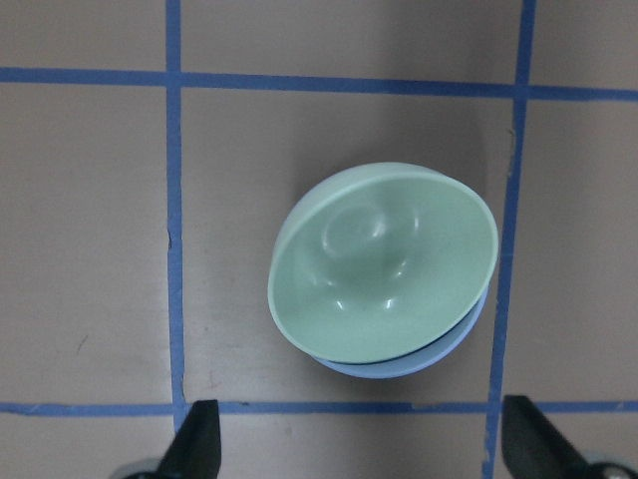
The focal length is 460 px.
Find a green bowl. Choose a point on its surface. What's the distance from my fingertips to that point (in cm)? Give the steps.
Where the fingertips would meet: pixel (357, 407), depth ≈ 16.0 cm
Green bowl: pixel (386, 251), depth ≈ 32.6 cm
Ahead = object depth − fingertip depth = 32.6 − 16.0 = 16.6 cm
Right of the fingertips ≈ 3.3 cm
Down from the fingertips ≈ -5.0 cm
Total distance = √(ahead² + right² + down²) = √(16.6² + 3.3² + (-5.0)²) = 17.6 cm
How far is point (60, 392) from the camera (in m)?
0.344
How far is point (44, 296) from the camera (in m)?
0.333
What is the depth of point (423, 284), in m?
0.322
